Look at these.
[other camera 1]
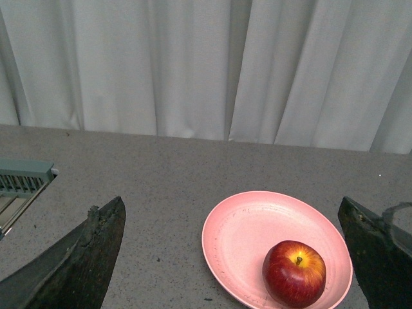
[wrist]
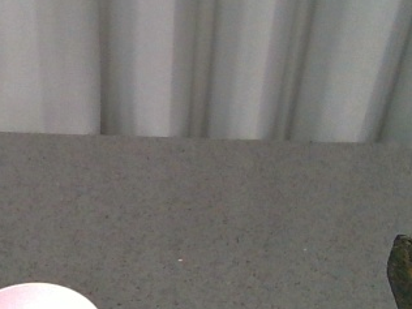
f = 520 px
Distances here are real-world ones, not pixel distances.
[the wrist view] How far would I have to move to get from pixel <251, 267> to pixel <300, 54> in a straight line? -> around 32.6 cm
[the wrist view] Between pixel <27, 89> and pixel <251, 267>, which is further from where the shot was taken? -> pixel <27, 89>
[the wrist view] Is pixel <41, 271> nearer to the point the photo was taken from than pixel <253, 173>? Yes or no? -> yes
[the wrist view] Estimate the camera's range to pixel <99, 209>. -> around 56.1 cm
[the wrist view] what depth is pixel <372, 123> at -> around 74.9 cm
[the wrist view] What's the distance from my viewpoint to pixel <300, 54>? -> around 71.5 cm
